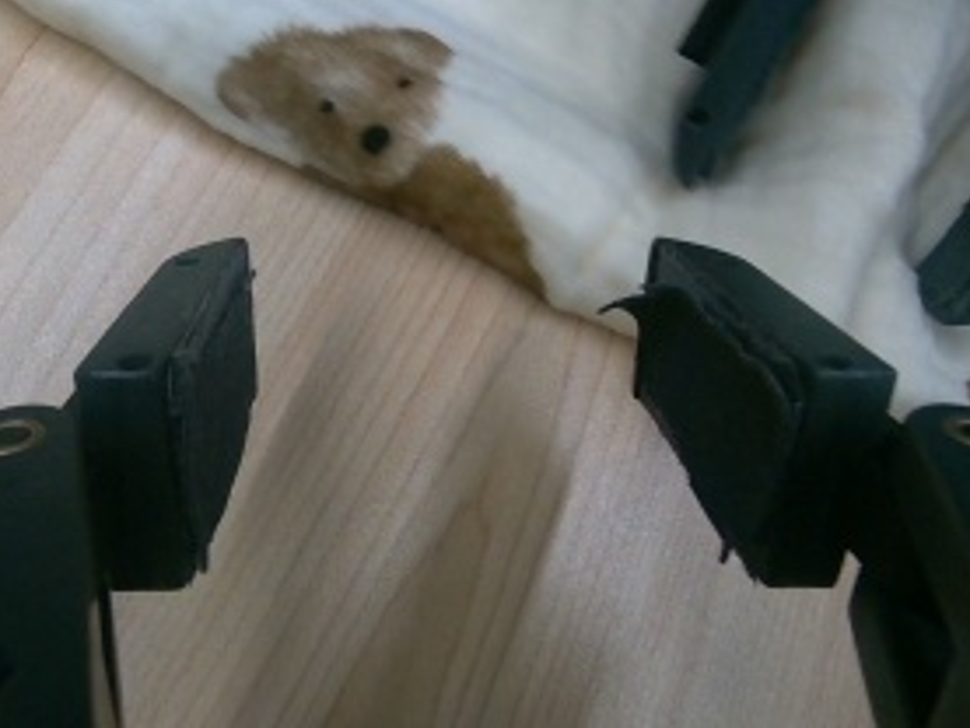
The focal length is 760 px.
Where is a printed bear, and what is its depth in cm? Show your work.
Pixel: (330, 89)
Edge pixels: (370, 202), (450, 54)
Apparent span = √((450 − 370)² + (202 − 54)²) = 168 px
Physical span ≈ 2.8 cm
Distance = focal length × physical span / apparent span = 760 × 2.8 / 168 = 12.7 cm
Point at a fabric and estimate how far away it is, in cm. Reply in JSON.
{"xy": [414, 36], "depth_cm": 13.4}
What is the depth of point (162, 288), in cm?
8.6
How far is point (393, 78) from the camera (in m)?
0.130
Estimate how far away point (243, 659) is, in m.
0.107
